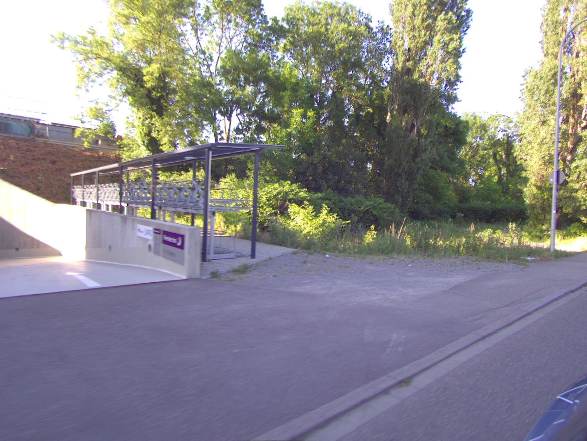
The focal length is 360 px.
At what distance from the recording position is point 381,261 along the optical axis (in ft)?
35.7

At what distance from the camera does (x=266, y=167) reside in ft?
87.2

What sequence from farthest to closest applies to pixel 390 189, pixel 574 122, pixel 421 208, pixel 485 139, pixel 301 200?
1. pixel 485 139
2. pixel 421 208
3. pixel 390 189
4. pixel 574 122
5. pixel 301 200

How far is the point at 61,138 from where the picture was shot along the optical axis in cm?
3533

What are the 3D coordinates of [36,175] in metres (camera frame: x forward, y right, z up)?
(27.33, -19.94, 3.37)

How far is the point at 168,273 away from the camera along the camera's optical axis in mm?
7546

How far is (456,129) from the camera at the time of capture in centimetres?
5083

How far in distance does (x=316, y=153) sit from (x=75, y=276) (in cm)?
2614

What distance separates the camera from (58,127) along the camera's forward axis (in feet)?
115

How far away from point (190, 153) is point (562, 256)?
1413cm

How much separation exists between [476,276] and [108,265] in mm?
9715

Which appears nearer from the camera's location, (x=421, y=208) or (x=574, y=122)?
(x=574, y=122)

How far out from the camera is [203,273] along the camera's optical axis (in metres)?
7.63

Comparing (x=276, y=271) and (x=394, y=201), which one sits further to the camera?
(x=394, y=201)

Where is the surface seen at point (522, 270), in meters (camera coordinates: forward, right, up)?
(10.20, 6.19, -1.30)

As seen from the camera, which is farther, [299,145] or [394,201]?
[394,201]

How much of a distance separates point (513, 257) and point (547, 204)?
1824cm

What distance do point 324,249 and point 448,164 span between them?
44.2 meters

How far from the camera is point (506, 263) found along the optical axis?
12.0 metres

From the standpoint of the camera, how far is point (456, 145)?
172ft

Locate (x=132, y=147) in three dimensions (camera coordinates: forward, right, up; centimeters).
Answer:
(3323, -1503, 653)

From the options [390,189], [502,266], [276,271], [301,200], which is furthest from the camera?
[390,189]

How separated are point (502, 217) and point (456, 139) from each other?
38.6 ft
